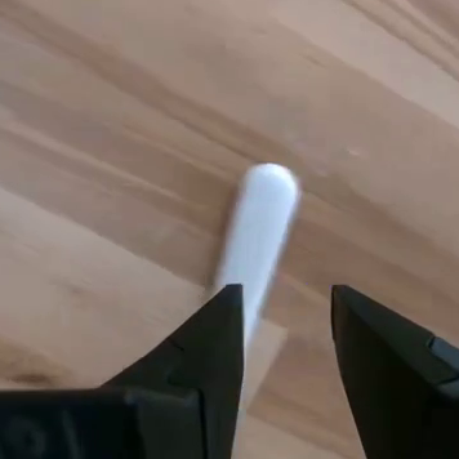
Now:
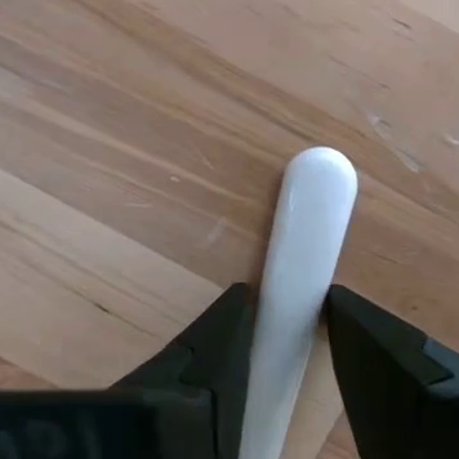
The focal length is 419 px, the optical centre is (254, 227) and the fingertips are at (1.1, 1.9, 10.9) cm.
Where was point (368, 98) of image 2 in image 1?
[288, 121]
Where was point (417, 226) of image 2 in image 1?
[325, 220]
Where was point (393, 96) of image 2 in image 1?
[307, 118]
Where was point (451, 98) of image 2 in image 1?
[352, 121]
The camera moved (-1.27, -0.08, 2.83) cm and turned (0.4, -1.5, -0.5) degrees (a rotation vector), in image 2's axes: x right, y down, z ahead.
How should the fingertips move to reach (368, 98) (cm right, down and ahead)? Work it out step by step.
In image 1: (288, 121)
Lens distortion: small
With the camera's turn undone = (288, 121) rotated by (-0.4, 1.5, 0.5) degrees = (300, 124)
Parallax in x = 300 - 368 = -68 px
Pixels from centre = 300 - 254 = 46 px
Depth = (focal length · move right - pixels from centre · move ahead) / parallax = (419 · (-1.27) - 46 · 2.83) / (-68) = (-532.13 - 130.18) / (-68) = -662.31 / (-68) = 9.7 cm
Right of the camera = (x - centre x) · depth / focal length = (368 - 254) · 9.7 / 419 = 2.6 cm
Down from the camera = (y - centre y) · depth / focal length = (98 - 227) · 9.7 / 419 = -3.0 cm
From the fingertips = (right, down, depth) - fingertips = (2.6, -3.0, 9.7) - (1.1, 1.9, 10.9) = (1.5, -4.9, -1.2) cm
Between the fingers? no
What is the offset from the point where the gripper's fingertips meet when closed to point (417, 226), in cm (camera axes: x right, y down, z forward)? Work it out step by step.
In image 1: (325, 220)
Lens distortion: small
With the camera's turn undone = (325, 220) rotated by (-0.4, 1.5, 0.5) degrees = (336, 224)
Parallax in x = 336 - 417 = -81 px
Pixels from centre = 336 - 254 = 82 px
Depth = (focal length · move right - pixels from centre · move ahead) / parallax = (419 · (-1.27) - 82 · 2.83) / (-81) = (-532.13 - 232.06) / (-81) = -764.19 / (-81) = 9.4 cm
Right of the camera = (x - centre x) · depth / focal length = (417 - 254) · 9.4 / 419 = 3.7 cm
Down from the camera = (y - centre y) · depth / focal length = (226 - 227) · 9.4 / 419 = 0.0 cm
From the fingertips = (right, down, depth) - fingertips = (3.7, 0.0, 9.4) - (1.1, 1.9, 10.9) = (2.6, -1.9, -1.5) cm
Between the fingers? no
